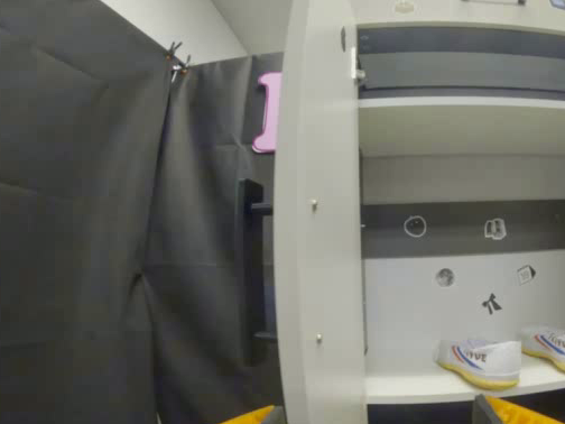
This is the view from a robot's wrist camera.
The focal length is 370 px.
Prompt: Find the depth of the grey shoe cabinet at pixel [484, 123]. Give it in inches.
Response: about 20.0 in

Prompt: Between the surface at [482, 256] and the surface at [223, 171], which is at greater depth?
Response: the surface at [223, 171]

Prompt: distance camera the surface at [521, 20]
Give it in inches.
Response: about 16.5 in

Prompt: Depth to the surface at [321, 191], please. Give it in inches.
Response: about 10.5 in

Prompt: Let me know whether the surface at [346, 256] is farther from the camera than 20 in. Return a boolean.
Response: false

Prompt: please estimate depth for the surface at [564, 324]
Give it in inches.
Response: about 21.7 in

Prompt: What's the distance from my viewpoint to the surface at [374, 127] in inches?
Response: about 22.7 in

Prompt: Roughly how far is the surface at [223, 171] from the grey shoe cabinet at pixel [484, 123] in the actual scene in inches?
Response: about 32.6 in

